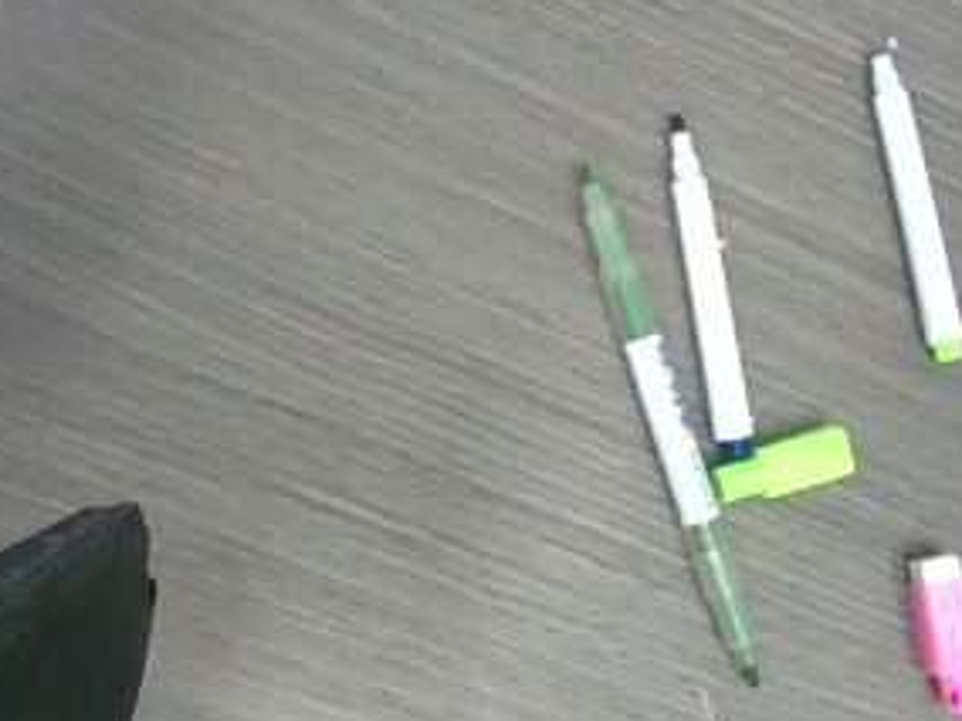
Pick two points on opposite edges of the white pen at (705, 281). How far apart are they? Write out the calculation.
Actual size: about 8.7 cm
Opposite edges: (676, 119), (738, 459)
Apparent size = sqrt((738 - 676)^2 + (459 - 119)^2) = 346 px
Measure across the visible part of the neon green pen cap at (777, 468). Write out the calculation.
Actual size: about 3.6 cm
Opposite edges: (716, 488), (851, 445)
Apparent size = sqrt((851 - 716)^2 + (488 - 445)^2) = 142 px
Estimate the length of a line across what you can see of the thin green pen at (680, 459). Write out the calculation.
Actual size: about 13.7 cm
Opposite edges: (585, 167), (754, 685)
Apparent size = sqrt((754 - 585)^2 + (685 - 167)^2) = 545 px
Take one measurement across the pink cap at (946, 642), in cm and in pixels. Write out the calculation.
Actual size: about 4.2 cm
Opposite edges: (936, 555), (955, 713)
Apparent size = sqrt((955 - 936)^2 + (713 - 555)^2) = 159 px
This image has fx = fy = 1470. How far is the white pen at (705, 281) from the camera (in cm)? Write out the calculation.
Distance = focal length * actual size / apparent size = 1470 * 8.7 / 346 = 37.0 cm
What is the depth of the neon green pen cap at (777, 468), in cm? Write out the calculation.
Distance = focal length * actual size / apparent size = 1470 * 3.6 / 142 = 37.3 cm
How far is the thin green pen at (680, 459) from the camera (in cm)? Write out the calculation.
Distance = focal length * actual size / apparent size = 1470 * 13.7 / 545 = 37.0 cm
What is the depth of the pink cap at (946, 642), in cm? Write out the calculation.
Distance = focal length * actual size / apparent size = 1470 * 4.2 / 159 = 38.8 cm
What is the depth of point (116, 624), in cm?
13.9
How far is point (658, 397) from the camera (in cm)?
36.4
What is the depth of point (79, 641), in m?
0.129
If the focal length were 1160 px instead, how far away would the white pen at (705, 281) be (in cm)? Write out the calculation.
Distance = focal length * actual size / apparent size = 1160 * 8.7 / 346 = 29.2 cm
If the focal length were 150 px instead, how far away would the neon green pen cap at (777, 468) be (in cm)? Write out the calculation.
Distance = focal length * actual size / apparent size = 150 * 3.6 / 142 = 3.8 cm
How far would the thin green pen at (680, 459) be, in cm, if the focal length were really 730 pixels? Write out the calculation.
Distance = focal length * actual size / apparent size = 730 * 13.7 / 545 = 18.4 cm
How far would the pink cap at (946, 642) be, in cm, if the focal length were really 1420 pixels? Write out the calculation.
Distance = focal length * actual size / apparent size = 1420 * 4.2 / 159 = 37.5 cm
